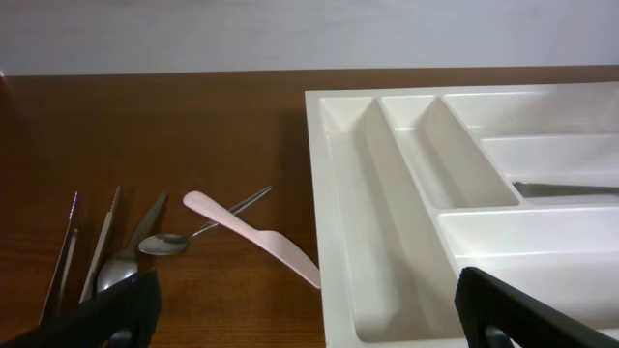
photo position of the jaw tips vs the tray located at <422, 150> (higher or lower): lower
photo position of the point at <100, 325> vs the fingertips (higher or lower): lower
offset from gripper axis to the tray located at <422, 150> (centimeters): right by 14.2, down by 7.6
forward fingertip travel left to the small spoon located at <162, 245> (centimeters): 15.1
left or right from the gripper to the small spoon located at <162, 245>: left
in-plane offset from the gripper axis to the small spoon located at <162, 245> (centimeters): left by 13.2, down by 10.7
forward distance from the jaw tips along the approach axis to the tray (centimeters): 30.3
